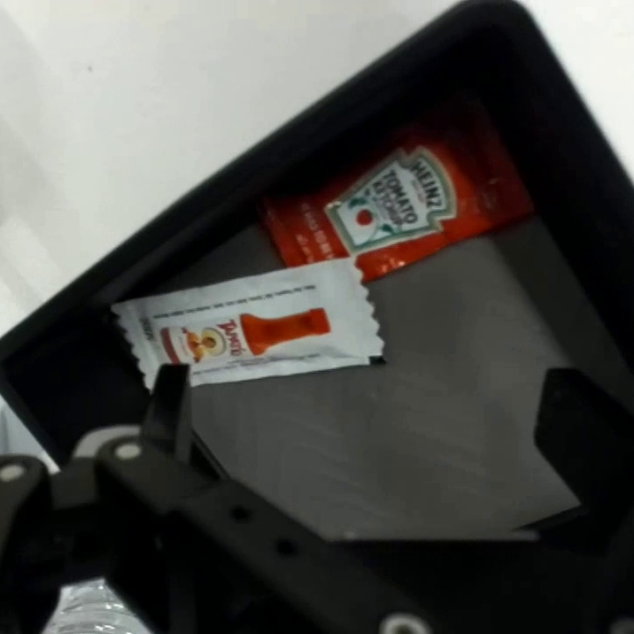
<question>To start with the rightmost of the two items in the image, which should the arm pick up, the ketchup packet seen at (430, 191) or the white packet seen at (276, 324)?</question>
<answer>the ketchup packet</answer>
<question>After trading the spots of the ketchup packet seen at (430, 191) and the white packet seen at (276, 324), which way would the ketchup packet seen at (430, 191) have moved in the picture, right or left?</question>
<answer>left</answer>
